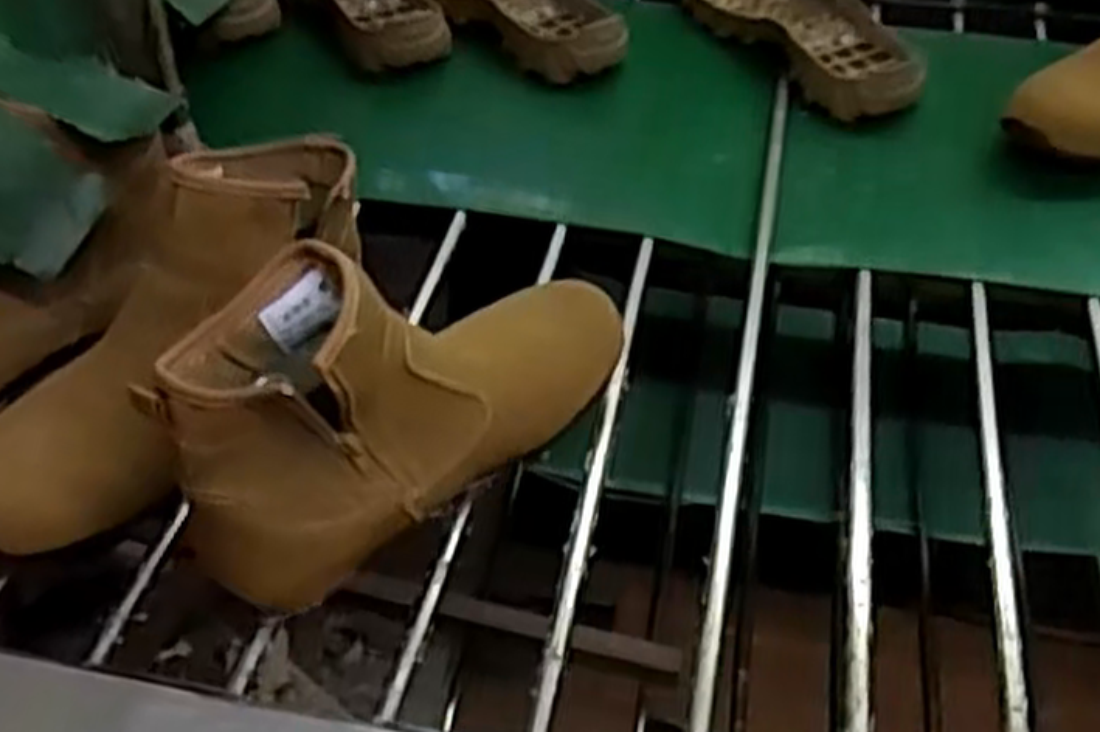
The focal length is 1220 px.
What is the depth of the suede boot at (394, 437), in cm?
58.6
